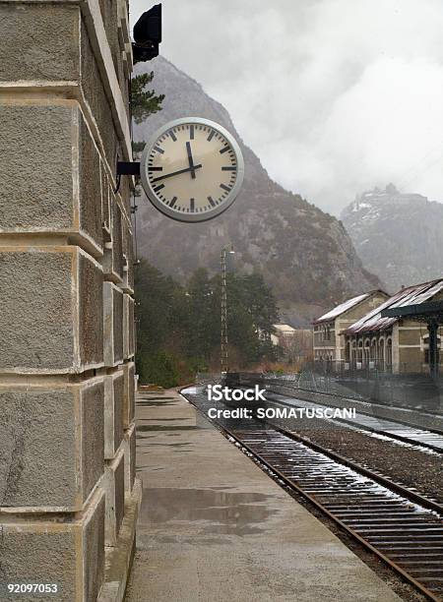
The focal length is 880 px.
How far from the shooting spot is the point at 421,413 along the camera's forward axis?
3372cm

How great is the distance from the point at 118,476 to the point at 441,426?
912 inches

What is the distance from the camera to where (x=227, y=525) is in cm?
995

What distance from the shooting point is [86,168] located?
371 centimetres

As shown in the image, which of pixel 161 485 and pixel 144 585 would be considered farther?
pixel 161 485

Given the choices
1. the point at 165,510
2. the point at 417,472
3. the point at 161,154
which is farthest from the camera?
the point at 417,472

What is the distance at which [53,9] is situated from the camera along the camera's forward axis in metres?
3.50

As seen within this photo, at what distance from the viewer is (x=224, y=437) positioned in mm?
22750

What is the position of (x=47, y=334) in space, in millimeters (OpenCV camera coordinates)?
(-669, 131, 3375)

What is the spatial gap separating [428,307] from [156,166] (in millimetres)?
30606

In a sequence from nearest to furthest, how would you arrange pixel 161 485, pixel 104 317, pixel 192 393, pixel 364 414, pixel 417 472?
1. pixel 104 317
2. pixel 161 485
3. pixel 417 472
4. pixel 364 414
5. pixel 192 393

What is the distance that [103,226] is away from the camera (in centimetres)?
467

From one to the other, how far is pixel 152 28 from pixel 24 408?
5.50 meters

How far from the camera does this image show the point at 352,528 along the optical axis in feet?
36.9

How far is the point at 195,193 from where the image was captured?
6.64 m

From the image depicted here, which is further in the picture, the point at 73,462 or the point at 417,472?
the point at 417,472

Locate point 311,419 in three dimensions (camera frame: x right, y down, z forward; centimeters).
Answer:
(324, 426, 3152)

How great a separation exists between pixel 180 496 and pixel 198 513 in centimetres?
148

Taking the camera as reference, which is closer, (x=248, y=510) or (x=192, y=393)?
(x=248, y=510)

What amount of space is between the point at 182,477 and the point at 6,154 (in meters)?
11.4

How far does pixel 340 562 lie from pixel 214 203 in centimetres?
359

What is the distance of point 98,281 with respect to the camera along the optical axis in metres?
4.34

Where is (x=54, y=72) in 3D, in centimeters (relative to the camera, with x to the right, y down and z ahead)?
(-66, -90, 345)
